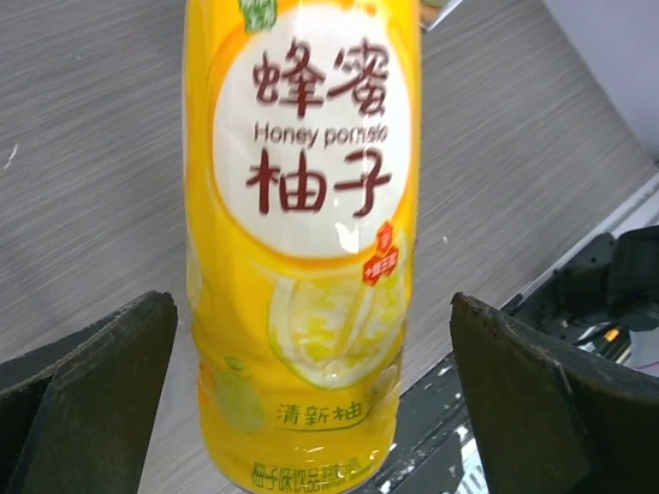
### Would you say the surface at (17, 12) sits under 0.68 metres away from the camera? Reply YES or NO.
YES

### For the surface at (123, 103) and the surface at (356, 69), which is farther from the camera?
The surface at (123, 103)

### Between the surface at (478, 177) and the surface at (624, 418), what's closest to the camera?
The surface at (624, 418)

